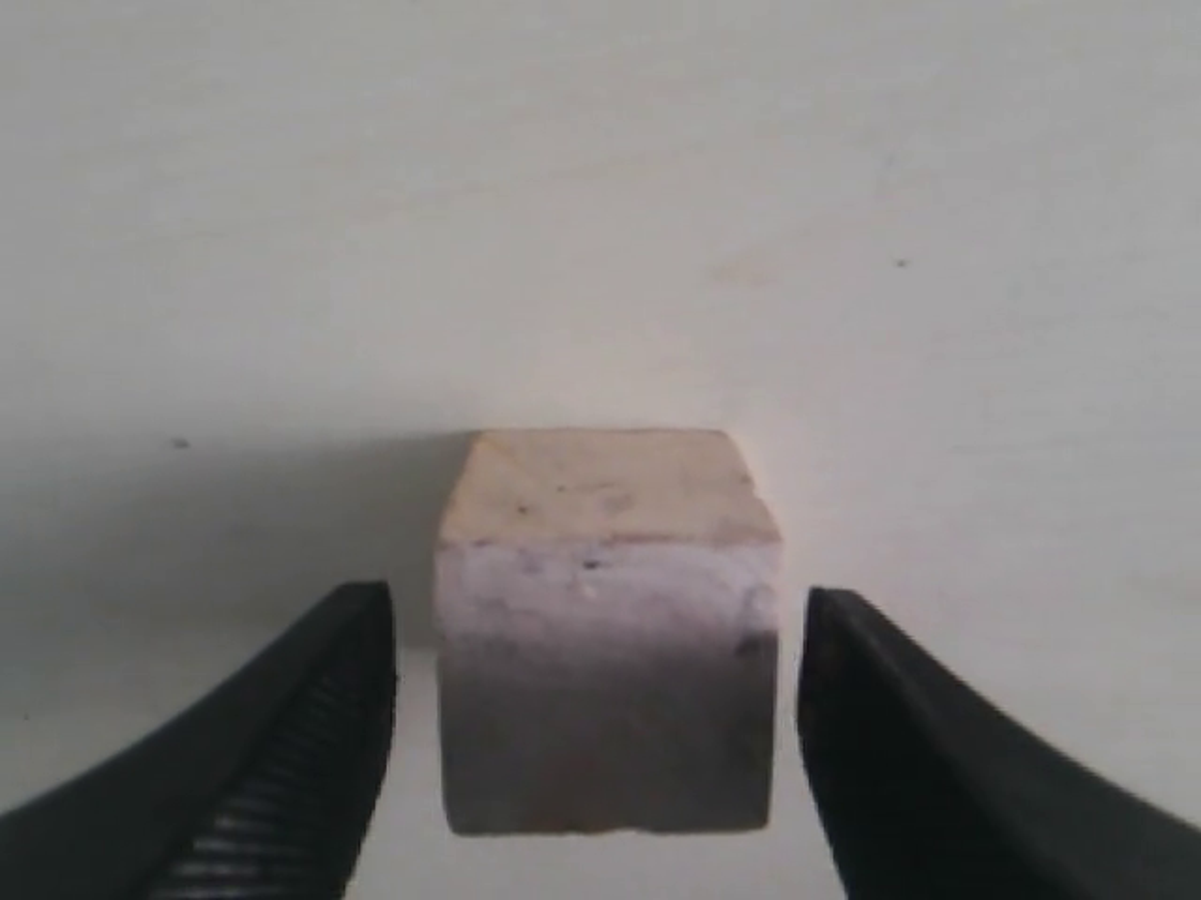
Prompt: The tiny pale wooden cube at pixel <612, 629> — how long is it? Give it in mm. No need to be exact.
Response: About 55 mm

Prompt: Estimate the tiny pale wooden cube at pixel <612, 629>'s real width, not how big it looks in the image. Give it in mm. No need to be exact.
Response: About 38 mm

Prompt: Report the depth value at the tiny pale wooden cube at pixel <612, 629>. Give it in mm. No need to be exact.
Response: About 104 mm

